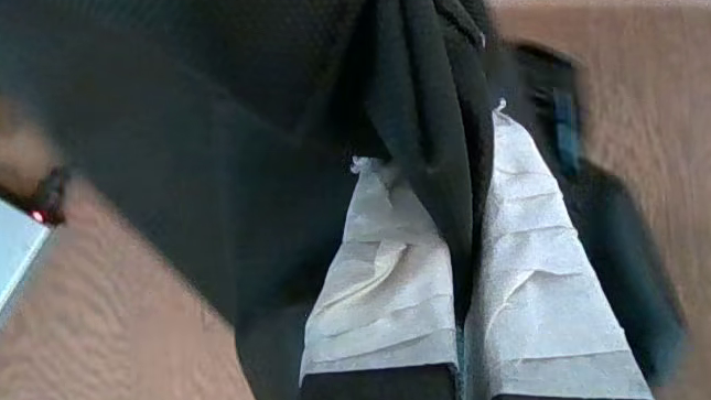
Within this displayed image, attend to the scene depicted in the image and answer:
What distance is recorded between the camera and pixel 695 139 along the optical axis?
0.849m

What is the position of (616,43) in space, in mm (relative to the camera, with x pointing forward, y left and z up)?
(834, -311, 186)

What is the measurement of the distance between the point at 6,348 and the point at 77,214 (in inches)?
6.32

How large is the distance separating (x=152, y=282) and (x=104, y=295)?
0.174 feet

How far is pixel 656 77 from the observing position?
0.841 meters

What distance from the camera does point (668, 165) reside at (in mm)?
848

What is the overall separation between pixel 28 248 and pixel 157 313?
15.1cm

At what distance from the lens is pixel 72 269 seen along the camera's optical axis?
78.5 cm

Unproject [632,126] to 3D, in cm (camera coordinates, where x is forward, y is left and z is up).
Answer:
(84.1, -33.0, 8.8)

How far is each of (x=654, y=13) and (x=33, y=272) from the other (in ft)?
2.488

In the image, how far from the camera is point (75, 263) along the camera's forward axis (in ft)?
2.577

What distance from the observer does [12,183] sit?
2.543ft

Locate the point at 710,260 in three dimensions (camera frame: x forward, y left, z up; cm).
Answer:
(85.8, -42.9, -7.3)

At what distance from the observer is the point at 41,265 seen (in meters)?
0.777

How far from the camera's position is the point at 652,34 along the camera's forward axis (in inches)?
32.97

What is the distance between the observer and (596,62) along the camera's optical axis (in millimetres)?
836
